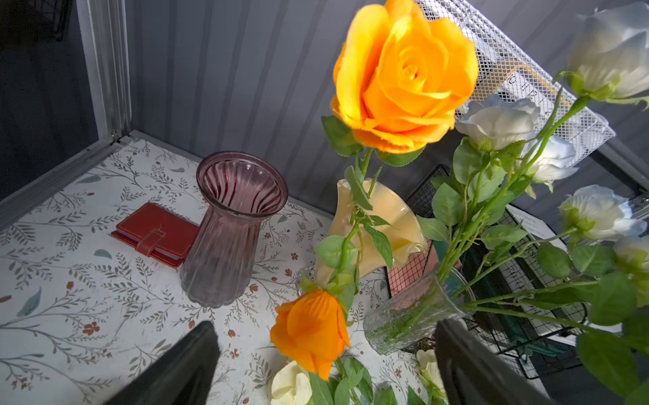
(1) Compared to the orange rose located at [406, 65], is the red wallet down or up on screen?
Solution: down
(2) Name the horizontal side of the orange rose, as seen in the picture, where the gripper is.
Solution: left
(3) Straight-line distance from the fingertips of the gripper to the cream-yellow vase: at most 60 cm?
Solution: yes
(4) Tell me: right or left, which direction moves the gripper toward the red wallet?
Solution: left
(5) Would getting the red wallet to the orange rose involve moving it closer to the camera or farther from the camera?
Solution: closer
